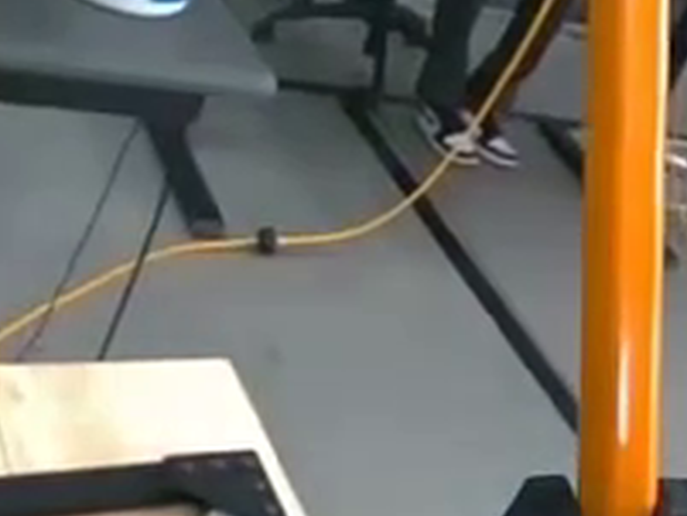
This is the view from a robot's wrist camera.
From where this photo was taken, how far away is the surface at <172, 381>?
0.77 m.
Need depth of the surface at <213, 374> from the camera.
0.78 m.
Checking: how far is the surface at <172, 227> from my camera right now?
2.42 m.
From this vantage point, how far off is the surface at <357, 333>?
2.34 m.
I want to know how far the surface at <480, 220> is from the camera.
2.91 m.
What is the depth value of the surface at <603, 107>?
0.10 m.
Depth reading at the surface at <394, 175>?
2.94 m.
